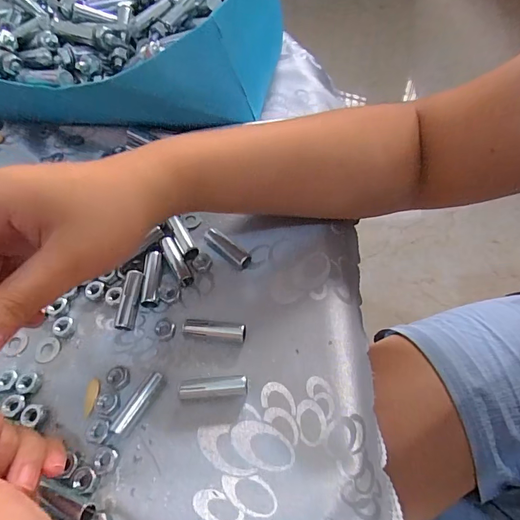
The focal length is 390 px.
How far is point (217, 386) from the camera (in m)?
0.22
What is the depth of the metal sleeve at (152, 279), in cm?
26.5
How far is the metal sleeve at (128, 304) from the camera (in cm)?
25.7
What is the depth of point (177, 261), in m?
0.27
